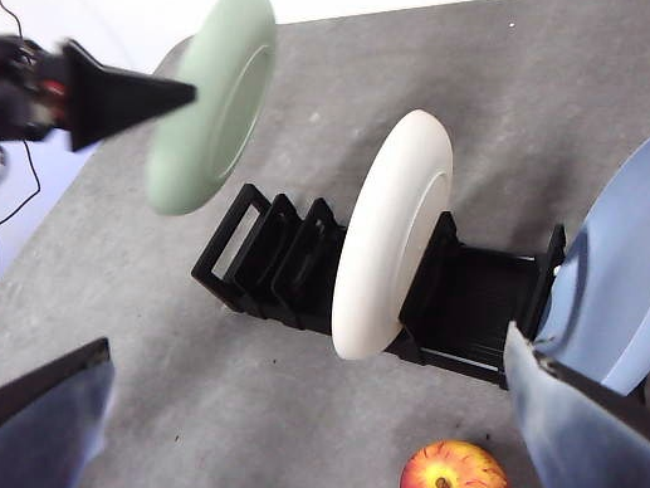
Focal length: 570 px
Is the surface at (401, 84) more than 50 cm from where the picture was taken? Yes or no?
yes

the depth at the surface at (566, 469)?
~9.5 cm

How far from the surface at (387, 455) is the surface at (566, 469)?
~3.5 cm

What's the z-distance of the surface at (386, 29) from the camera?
~79.2 cm

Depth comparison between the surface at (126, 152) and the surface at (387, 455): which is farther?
the surface at (126, 152)

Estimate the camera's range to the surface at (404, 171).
~36.7 cm

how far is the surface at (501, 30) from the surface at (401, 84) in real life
~13.0 cm

